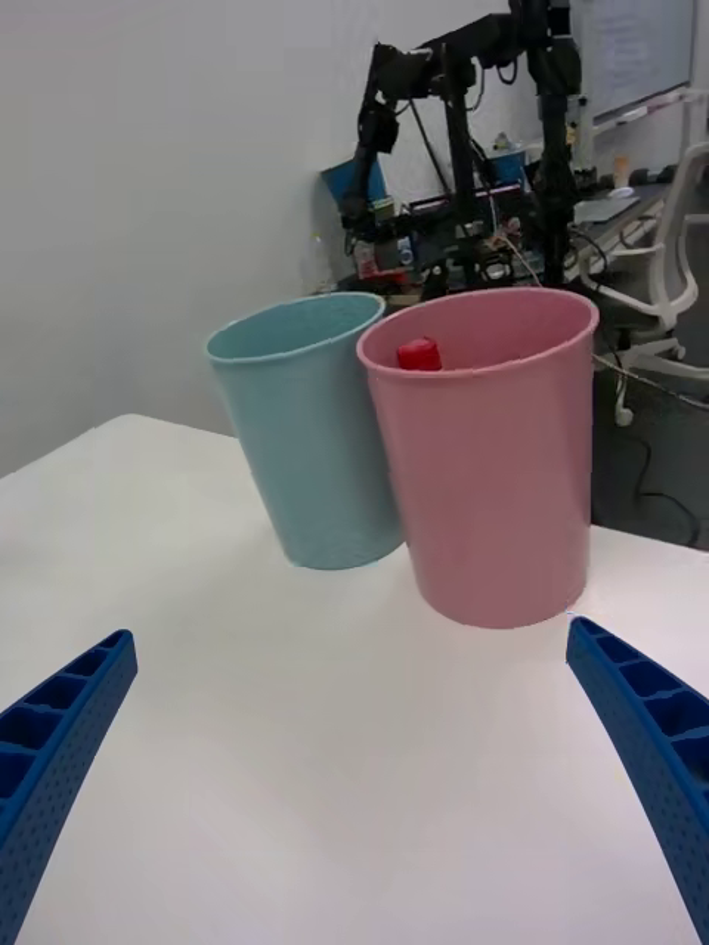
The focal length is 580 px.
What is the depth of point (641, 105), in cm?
325.7
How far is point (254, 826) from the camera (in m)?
0.360
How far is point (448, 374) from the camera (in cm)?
34.1
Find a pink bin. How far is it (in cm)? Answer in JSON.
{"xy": [491, 474], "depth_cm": 37.4}
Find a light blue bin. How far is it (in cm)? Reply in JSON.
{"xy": [299, 399], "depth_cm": 45.6}
